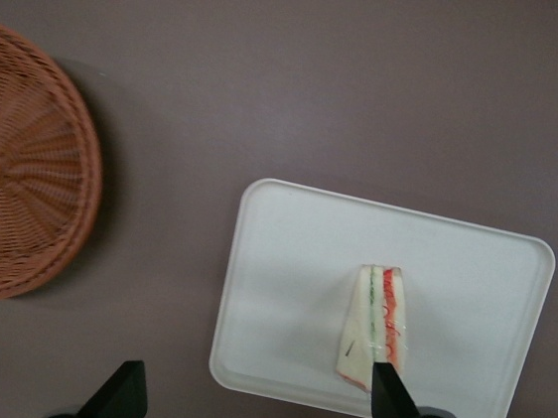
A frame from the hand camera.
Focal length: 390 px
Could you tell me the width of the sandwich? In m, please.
Roughly 0.073 m

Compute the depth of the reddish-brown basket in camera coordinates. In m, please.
Roughly 0.440 m

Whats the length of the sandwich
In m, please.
Roughly 0.152 m

